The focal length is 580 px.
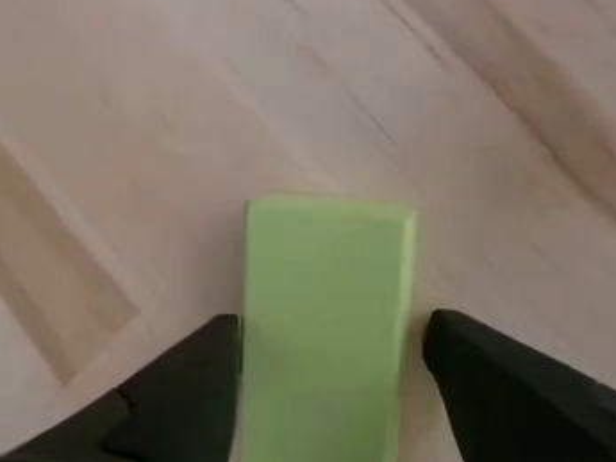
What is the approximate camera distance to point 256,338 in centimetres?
9.8

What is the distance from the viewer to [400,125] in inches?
3.51

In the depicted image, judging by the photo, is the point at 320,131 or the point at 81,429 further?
the point at 320,131

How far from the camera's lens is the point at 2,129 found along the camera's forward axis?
0.346 ft

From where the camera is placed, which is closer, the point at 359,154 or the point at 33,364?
the point at 359,154

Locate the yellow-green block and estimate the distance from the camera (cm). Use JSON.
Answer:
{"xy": [320, 352], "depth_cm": 9.5}

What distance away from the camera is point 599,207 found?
8.5 cm

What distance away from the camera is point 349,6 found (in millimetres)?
88

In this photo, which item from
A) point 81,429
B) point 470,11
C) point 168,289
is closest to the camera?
point 81,429

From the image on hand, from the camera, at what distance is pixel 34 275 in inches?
4.32

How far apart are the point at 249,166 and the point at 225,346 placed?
0.097 feet

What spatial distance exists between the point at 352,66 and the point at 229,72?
0.79 inches

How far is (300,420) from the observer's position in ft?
0.322

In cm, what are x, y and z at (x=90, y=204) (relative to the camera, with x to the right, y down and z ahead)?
(-4.0, -0.5, 10.4)

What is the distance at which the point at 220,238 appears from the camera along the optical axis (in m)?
0.100

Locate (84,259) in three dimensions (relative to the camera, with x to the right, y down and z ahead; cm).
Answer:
(-4.2, 0.5, 10.7)

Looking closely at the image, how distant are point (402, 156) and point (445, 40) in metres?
0.018

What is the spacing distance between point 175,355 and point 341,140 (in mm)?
42
